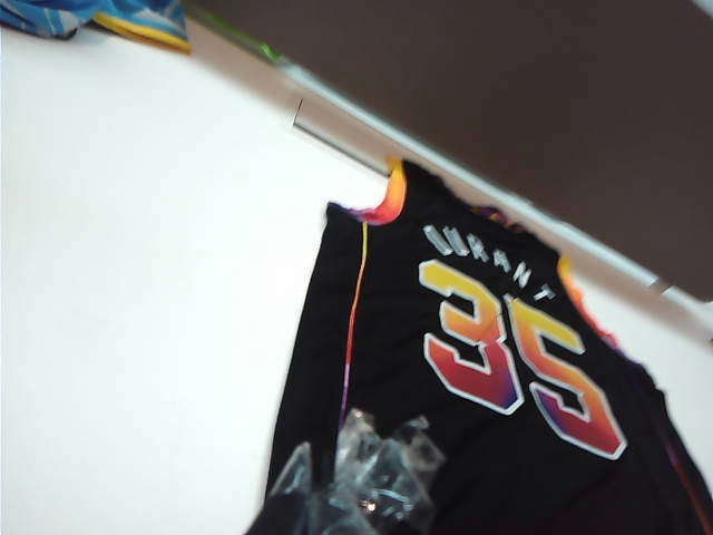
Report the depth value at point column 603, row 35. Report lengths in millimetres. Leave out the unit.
620

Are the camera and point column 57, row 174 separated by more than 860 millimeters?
nope

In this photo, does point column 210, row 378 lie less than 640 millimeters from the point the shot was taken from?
yep

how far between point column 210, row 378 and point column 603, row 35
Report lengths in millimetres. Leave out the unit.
610

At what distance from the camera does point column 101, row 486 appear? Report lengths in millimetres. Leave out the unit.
228

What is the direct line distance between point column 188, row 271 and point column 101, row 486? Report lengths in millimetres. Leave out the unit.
153

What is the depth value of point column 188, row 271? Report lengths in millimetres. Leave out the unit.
346

